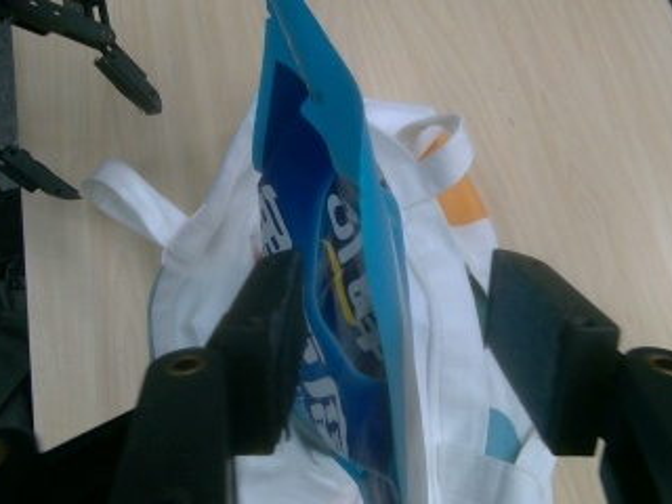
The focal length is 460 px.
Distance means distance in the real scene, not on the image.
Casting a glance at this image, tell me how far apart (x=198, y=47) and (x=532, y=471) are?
0.410 meters

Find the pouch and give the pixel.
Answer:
[330, 211]

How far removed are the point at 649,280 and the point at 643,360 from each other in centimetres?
35.1

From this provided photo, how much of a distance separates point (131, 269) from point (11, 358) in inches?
4.83

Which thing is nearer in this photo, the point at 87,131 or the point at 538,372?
the point at 538,372

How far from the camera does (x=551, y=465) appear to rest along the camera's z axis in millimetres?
289

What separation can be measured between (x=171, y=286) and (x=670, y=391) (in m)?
0.271

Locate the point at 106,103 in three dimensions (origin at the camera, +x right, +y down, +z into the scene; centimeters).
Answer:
(-18.4, -11.9, 37.2)

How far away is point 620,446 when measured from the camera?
0.065 meters

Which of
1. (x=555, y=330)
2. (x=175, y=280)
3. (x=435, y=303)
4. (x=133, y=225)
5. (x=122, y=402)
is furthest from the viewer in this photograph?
(x=133, y=225)

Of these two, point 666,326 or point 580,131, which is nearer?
point 666,326

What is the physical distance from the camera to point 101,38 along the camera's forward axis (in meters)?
0.259

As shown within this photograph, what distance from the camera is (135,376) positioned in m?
0.316

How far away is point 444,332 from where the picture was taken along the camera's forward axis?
0.254 metres

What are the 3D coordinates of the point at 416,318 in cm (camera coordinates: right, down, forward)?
(4.5, 3.7, 25.2)

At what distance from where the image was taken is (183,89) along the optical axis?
1.242 feet

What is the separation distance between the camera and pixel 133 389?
1.030ft

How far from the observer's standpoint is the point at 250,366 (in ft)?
0.235
